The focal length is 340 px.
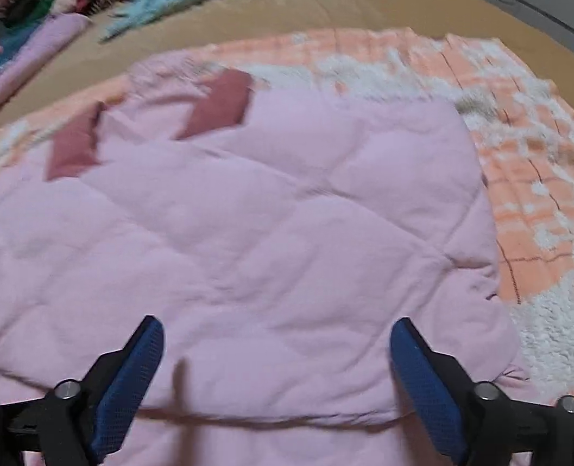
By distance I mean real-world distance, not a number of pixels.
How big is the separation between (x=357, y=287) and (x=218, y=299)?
0.06 meters

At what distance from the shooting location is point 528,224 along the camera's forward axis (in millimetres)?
193

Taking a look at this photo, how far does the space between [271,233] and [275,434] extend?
0.309 feet

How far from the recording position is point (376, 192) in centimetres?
16.5

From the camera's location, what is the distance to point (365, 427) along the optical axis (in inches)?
4.89

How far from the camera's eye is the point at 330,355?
12.6 cm

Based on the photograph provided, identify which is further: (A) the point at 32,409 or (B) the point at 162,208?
(B) the point at 162,208

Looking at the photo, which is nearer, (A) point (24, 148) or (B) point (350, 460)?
(B) point (350, 460)

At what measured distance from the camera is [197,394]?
12.2cm

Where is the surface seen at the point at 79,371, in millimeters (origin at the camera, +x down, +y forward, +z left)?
(64, 121, 95)

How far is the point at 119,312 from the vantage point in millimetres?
137

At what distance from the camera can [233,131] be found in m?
0.22

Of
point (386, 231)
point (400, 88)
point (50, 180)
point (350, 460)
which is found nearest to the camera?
point (350, 460)

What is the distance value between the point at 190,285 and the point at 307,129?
118mm

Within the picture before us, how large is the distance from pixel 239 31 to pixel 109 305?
55.1 cm

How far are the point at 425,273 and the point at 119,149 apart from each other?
298 millimetres

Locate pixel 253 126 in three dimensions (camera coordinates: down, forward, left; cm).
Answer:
(-7.1, 21.4, 2.2)

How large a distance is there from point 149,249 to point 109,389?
10.1cm

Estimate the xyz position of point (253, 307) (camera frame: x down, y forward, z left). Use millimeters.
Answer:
(32, 141, 14)

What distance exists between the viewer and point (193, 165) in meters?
0.20

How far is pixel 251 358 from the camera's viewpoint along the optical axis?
0.13m

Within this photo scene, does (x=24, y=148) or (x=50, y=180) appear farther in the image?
(x=24, y=148)

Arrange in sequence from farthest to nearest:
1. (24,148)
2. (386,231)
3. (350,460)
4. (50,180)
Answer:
(24,148) > (50,180) > (386,231) > (350,460)
